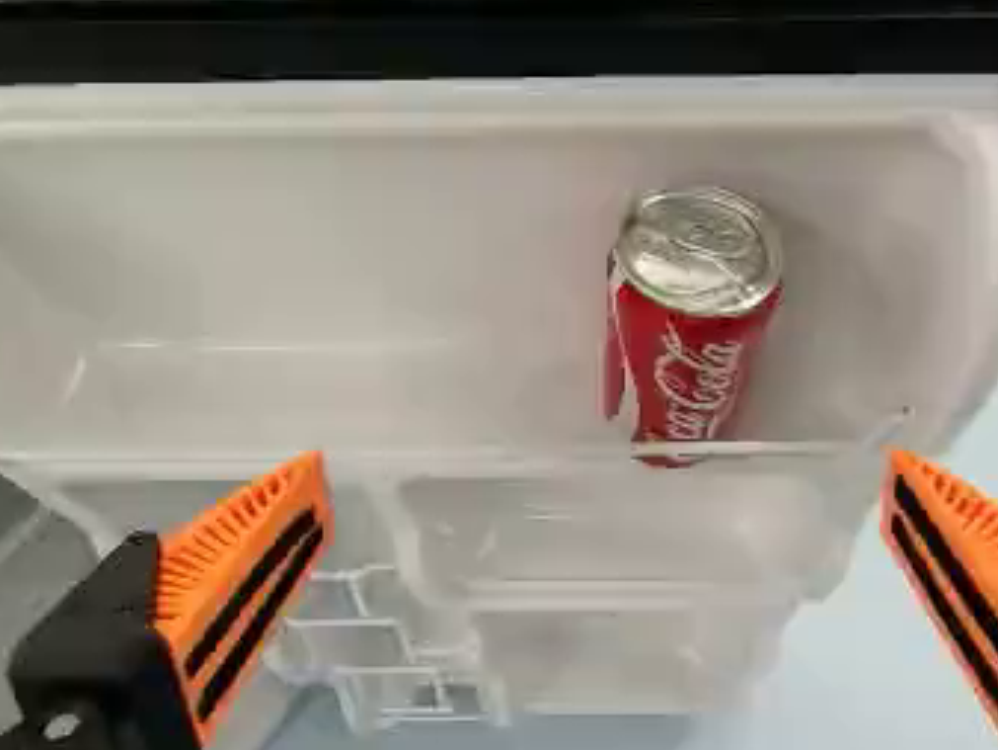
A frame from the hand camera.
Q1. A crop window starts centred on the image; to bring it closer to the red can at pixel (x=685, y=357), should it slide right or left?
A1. right

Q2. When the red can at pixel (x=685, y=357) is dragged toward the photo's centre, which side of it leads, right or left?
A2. left

